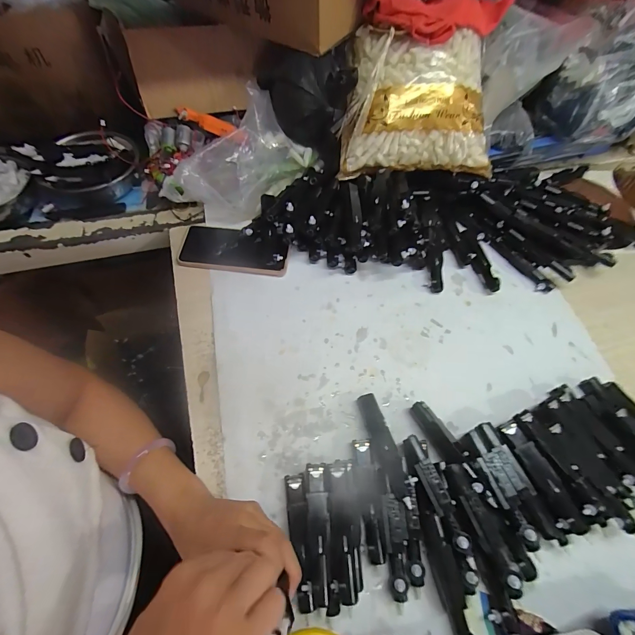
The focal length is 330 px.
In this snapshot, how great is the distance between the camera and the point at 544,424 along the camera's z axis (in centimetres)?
38.7

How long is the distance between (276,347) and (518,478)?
320mm

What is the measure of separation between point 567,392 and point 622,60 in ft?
1.750

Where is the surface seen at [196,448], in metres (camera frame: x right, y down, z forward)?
(-0.142, 0.153, 0.385)

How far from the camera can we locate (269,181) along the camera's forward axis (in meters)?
0.532

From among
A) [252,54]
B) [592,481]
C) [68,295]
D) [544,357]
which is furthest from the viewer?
[68,295]

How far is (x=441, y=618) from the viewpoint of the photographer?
31.7cm

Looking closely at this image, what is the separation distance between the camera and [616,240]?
1.877ft

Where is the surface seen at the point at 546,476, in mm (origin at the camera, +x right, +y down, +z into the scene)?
(251, 174, 359)

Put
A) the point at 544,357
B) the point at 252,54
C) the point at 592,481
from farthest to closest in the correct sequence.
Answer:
the point at 252,54
the point at 544,357
the point at 592,481

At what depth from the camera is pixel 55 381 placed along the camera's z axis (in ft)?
1.076

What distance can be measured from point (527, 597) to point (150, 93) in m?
0.810

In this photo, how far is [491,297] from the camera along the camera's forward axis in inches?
20.34

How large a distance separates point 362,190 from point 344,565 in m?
0.475

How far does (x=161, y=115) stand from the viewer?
538mm

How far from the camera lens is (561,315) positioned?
1.654 feet

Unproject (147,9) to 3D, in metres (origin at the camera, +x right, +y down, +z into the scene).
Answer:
(-0.279, -0.504, 0.538)

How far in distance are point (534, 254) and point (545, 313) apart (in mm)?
97

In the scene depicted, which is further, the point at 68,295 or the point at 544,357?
the point at 68,295

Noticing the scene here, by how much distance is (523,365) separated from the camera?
463mm

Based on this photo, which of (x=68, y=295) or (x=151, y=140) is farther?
(x=68, y=295)

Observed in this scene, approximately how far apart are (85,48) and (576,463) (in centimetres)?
90.2
